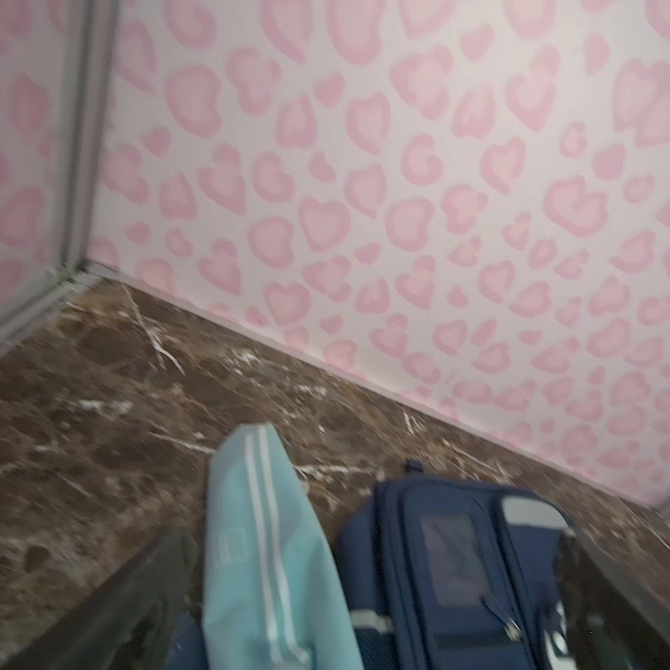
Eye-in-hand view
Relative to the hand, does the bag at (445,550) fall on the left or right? right
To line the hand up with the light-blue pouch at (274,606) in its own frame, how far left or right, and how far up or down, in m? left by 0.07 m / down by 0.22 m
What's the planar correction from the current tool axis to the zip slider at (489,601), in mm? right by 124 mm / down by 297 mm
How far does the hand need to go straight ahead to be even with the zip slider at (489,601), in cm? 16 cm
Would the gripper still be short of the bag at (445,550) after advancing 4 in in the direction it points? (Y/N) Y
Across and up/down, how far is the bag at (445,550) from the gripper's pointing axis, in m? right by 0.08 m / down by 0.27 m
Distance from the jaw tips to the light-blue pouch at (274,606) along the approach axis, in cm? 11 cm
